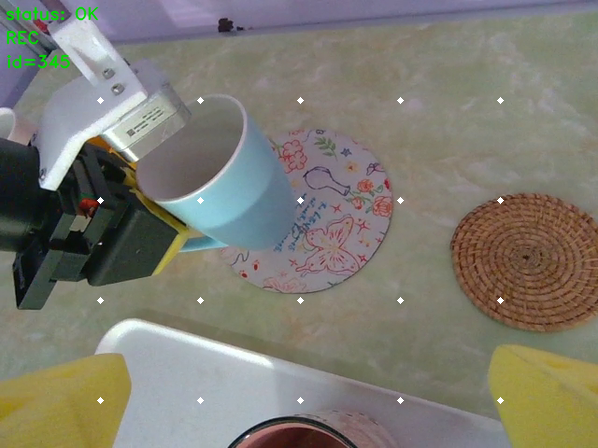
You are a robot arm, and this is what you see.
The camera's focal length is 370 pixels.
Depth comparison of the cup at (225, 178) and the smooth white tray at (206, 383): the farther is the smooth white tray.
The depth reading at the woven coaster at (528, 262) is 10.5 in.
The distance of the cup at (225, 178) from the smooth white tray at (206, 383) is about 7.5 in.
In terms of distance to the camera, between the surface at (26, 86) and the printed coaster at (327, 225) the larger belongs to the surface at (26, 86).
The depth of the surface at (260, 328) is 12.3 in.
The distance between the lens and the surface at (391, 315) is 11.2 in.
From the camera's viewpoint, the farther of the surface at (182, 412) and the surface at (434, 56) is the surface at (434, 56).
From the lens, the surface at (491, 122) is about 12.8 in away.
